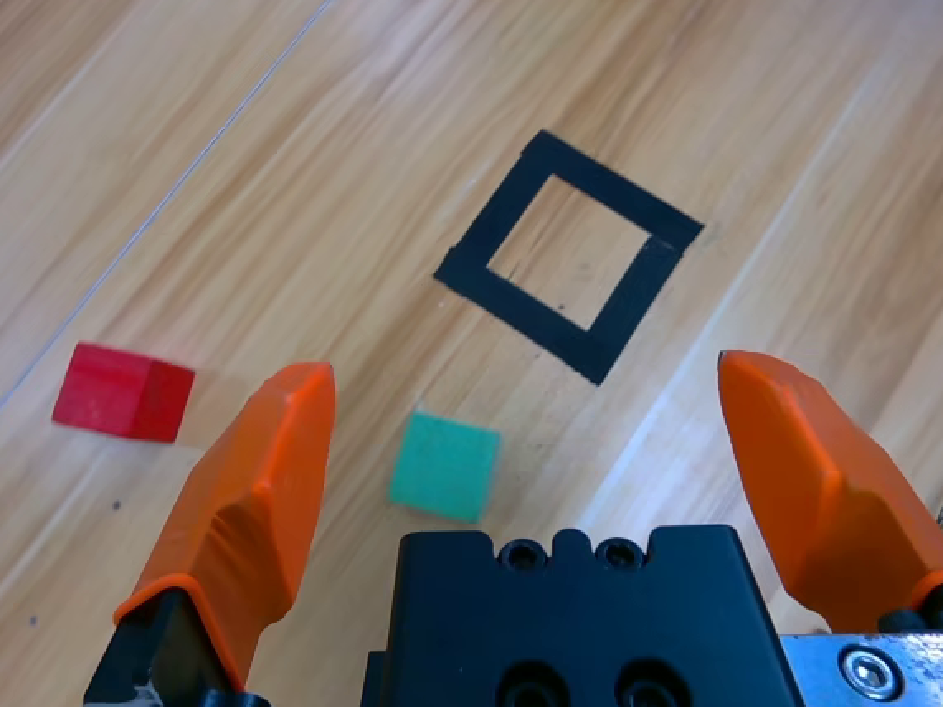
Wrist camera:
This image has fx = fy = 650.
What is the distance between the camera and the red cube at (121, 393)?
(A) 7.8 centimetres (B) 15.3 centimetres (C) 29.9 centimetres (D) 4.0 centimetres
C
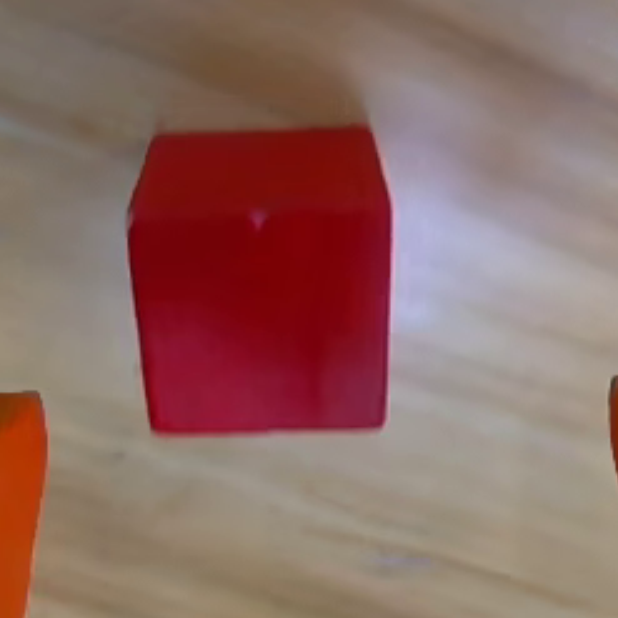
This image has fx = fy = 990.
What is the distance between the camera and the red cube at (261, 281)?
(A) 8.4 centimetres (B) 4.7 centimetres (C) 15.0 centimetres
C
